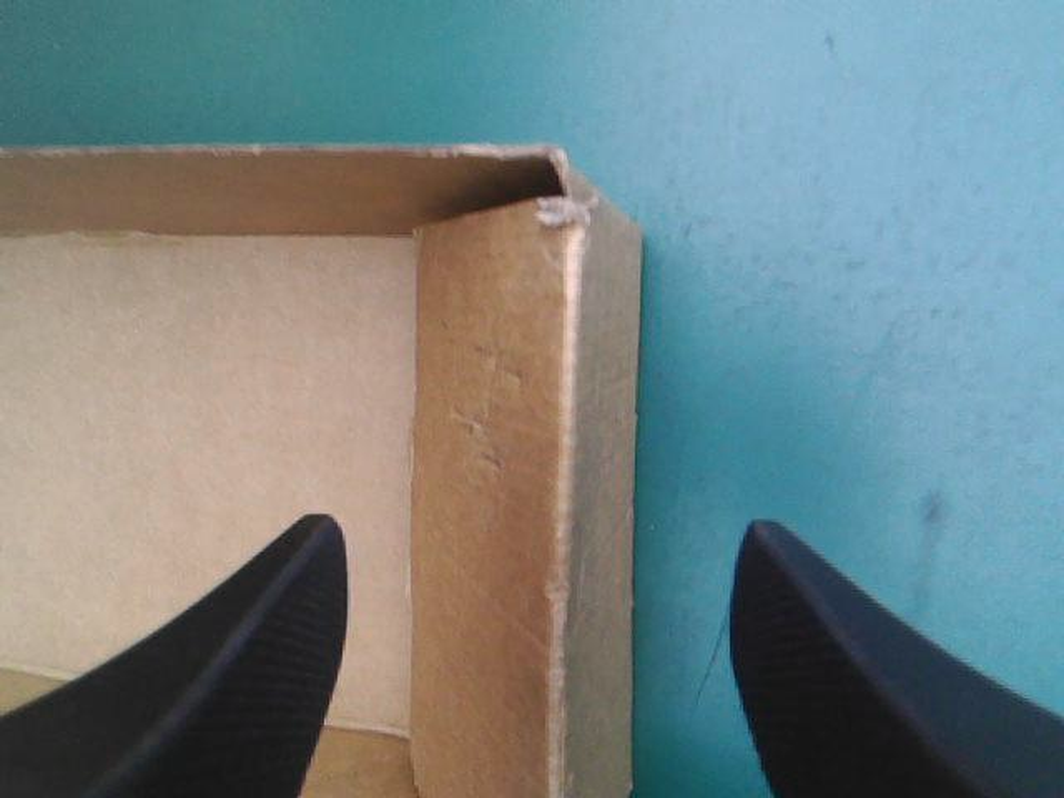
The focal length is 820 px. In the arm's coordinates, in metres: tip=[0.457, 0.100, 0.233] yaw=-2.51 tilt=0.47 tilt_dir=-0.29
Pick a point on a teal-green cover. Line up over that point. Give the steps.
Teal-green cover: at (832, 250)
Spot straight below the gripper: (668, 467)
Gap right in the picture ~ 0.047 m
Gap up in the picture ~ 0.068 m
Picture right, in the arm's axes = (cos(yaw), sin(yaw)) = (cos(-2.51), sin(-2.51)) = (-0.807, -0.590)
Picture up, in the arm's axes = (-sin(yaw), cos(yaw)) = (0.590, -0.807)
Move = gap right * picture right + gap up * picture up = 0.047 * (-0.807, -0.590) + 0.068 * (0.590, -0.807) = (0.002, -0.083) m
New position = tip + move = (0.457, 0.100) + (0.002, -0.083) = (0.459, 0.017) m
Length of the move = sqrt(0.002**2 + (-0.083)**2) = 0.083 m
Lined up to begin with (within 0.02 m)? 0.083 >= 0.02, so no
